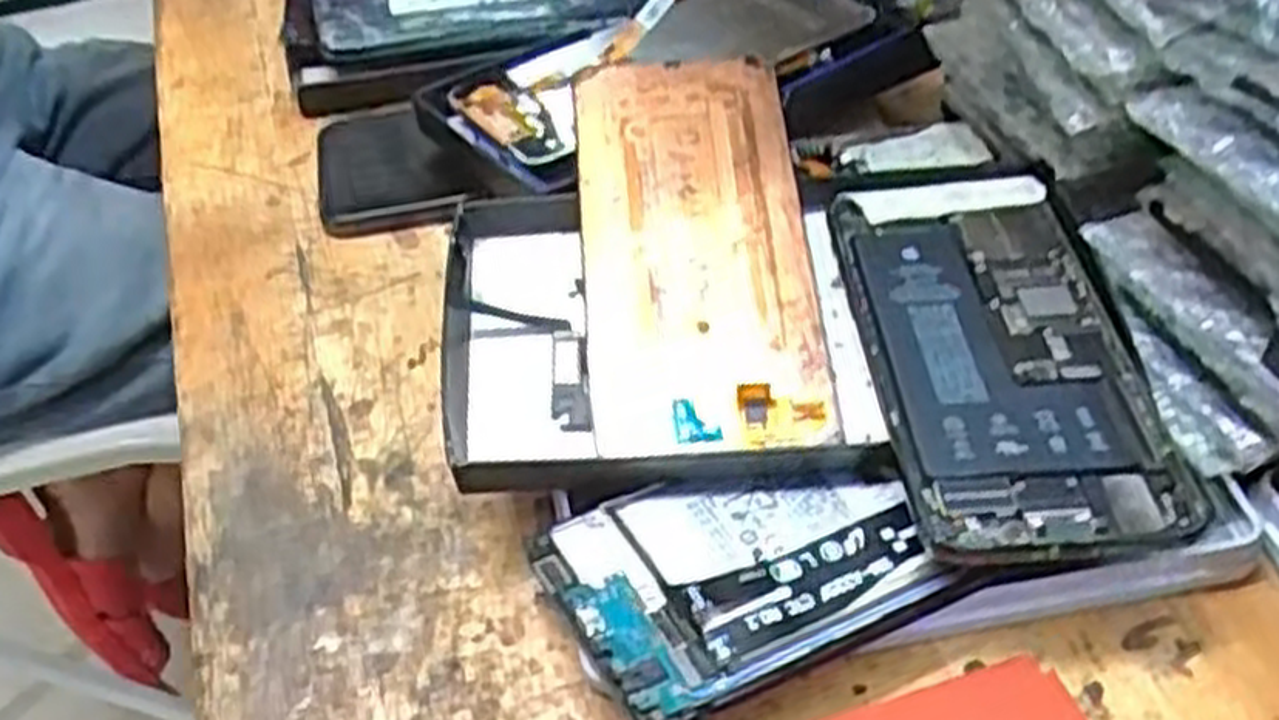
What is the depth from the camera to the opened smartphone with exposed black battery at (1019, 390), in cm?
33.0
